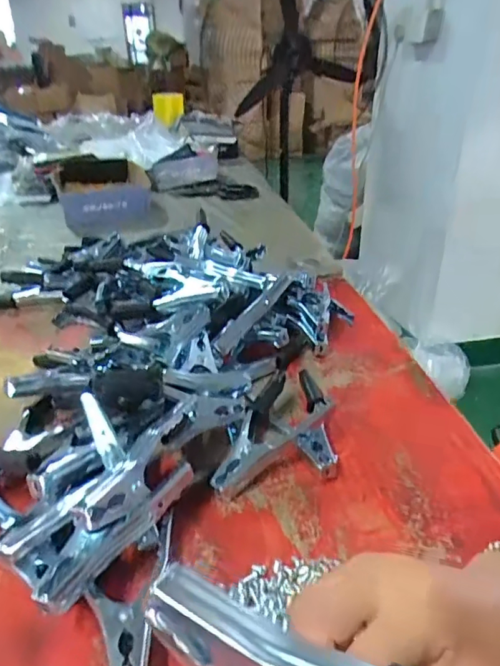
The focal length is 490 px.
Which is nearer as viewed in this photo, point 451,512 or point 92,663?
point 92,663

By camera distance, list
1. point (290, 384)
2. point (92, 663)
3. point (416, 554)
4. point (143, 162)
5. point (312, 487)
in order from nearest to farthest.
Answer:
point (92, 663) < point (416, 554) < point (312, 487) < point (290, 384) < point (143, 162)

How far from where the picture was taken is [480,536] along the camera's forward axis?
0.397 m

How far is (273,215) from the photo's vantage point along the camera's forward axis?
1136 mm

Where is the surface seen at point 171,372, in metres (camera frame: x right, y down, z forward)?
(-0.078, 0.039, 0.482)

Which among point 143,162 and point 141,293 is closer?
point 141,293

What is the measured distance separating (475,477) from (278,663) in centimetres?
35.0

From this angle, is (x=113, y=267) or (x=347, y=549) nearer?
(x=347, y=549)

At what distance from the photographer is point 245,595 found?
35.3 centimetres

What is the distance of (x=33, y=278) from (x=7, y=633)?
0.559 m

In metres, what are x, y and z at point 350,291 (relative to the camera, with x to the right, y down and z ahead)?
(0.160, -0.067, 0.781)

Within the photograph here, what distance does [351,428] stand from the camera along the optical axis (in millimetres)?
509

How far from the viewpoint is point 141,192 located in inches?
44.95

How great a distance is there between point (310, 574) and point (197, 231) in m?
0.545

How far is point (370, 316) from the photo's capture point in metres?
0.713

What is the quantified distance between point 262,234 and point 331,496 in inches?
29.89

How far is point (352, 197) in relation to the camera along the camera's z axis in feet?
8.861

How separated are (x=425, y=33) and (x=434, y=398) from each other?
1407 mm

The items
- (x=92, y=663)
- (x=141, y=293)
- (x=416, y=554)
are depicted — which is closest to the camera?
(x=92, y=663)

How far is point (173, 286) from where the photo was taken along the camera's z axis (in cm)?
63.8

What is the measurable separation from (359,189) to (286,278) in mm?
2170

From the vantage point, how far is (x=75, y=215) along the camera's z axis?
1.114 metres

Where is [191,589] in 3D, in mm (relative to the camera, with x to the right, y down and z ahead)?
(-22, 98, 187)
